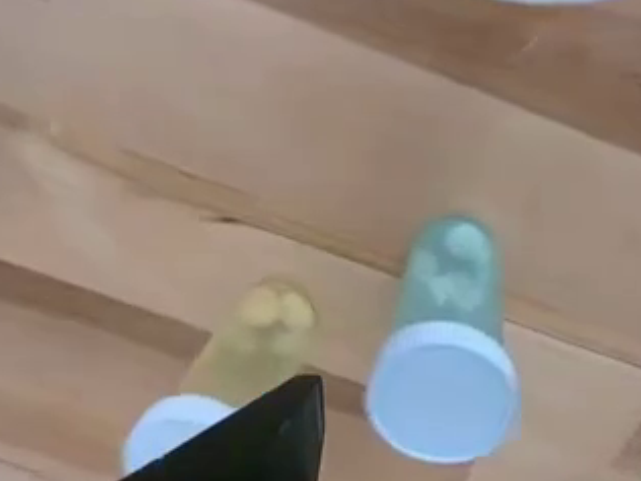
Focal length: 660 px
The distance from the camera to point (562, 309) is 163 millimeters.
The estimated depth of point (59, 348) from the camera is 204 millimeters.
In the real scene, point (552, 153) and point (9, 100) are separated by 131 millimeters, point to point.
